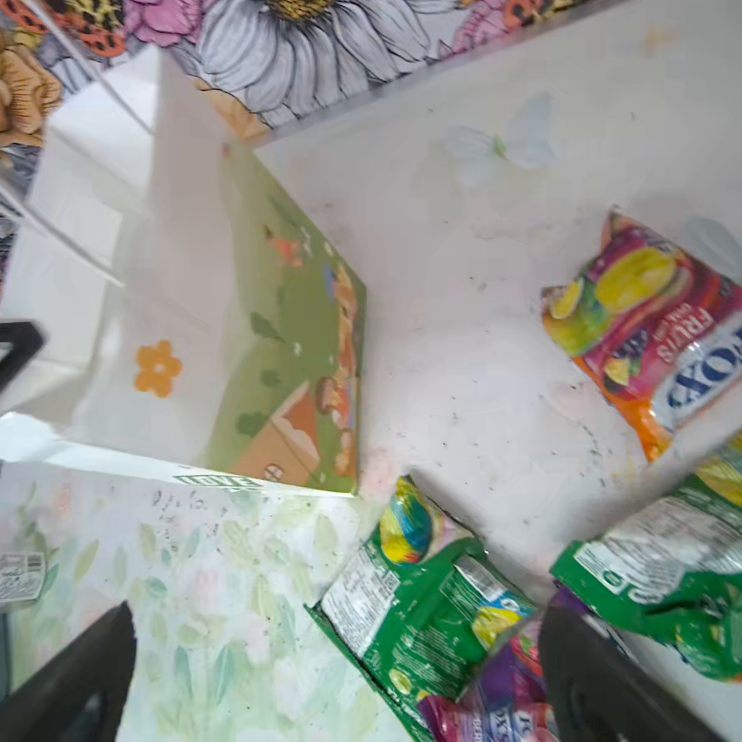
In this photo, the way the packet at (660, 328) must go, left or right, to reach the green snack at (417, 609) is left.
the on-screen vertical direction for getting the packet to the green snack is down
